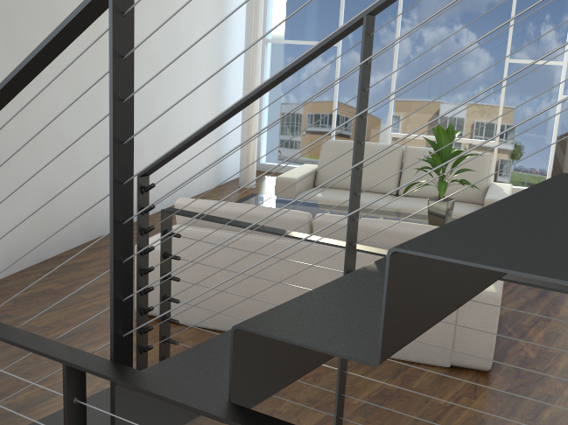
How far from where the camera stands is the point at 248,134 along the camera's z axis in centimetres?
685

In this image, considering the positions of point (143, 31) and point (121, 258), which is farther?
point (143, 31)

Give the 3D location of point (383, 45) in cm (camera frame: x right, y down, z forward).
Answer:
(94, -157, 743)

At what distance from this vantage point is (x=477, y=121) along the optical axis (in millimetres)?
7325

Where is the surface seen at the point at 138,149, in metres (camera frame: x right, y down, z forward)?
(-1.00, -0.43, 5.37)

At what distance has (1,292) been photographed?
149 inches

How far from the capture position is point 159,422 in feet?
4.77

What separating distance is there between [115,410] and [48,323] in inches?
86.8

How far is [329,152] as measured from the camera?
5950 millimetres

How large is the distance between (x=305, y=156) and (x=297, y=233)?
18.3ft

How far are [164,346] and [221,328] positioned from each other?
80 cm

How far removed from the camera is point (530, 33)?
7062 mm

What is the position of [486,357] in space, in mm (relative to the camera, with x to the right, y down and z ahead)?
(813, 583, 3107)

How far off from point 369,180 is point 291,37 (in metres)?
2.43

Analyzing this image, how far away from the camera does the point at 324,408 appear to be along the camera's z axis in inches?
108

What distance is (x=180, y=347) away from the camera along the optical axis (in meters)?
3.22

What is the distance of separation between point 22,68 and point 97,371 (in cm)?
53

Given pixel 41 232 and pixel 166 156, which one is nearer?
pixel 166 156

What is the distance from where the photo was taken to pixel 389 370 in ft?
10.2

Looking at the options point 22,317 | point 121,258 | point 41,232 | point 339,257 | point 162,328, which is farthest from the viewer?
point 41,232

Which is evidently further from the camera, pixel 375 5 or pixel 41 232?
pixel 41 232

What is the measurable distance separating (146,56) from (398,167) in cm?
199

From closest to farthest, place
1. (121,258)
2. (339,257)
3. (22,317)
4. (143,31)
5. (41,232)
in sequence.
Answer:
(121,258)
(339,257)
(22,317)
(41,232)
(143,31)
